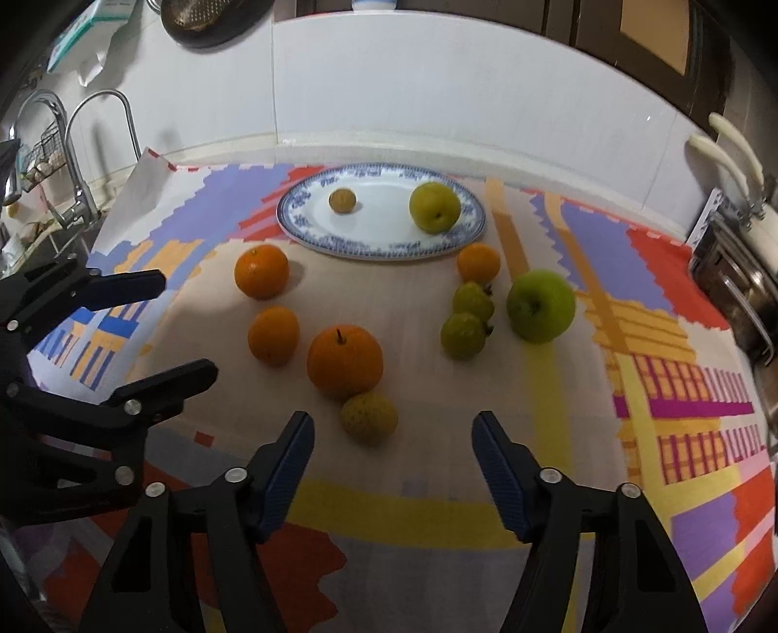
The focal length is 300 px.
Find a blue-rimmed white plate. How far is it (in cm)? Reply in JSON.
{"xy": [310, 230], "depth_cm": 25.5}
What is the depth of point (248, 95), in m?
0.298
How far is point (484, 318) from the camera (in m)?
0.191
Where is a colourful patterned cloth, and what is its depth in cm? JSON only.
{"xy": [437, 466], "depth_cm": 14.2}
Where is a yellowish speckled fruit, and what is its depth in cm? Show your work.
Location: (368, 418)
Edge pixels: (350, 398), (388, 437)
Size in the image = sqrt((388 - 350)**2 + (437 - 398)**2) = 54 px
Real size ~ 2.6 cm
Depth = focal length * real size / size in the image = 300 * 2.6 / 54 = 14.4 cm
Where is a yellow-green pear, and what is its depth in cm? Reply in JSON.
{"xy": [433, 206], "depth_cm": 24.7}
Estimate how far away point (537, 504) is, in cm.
6.2
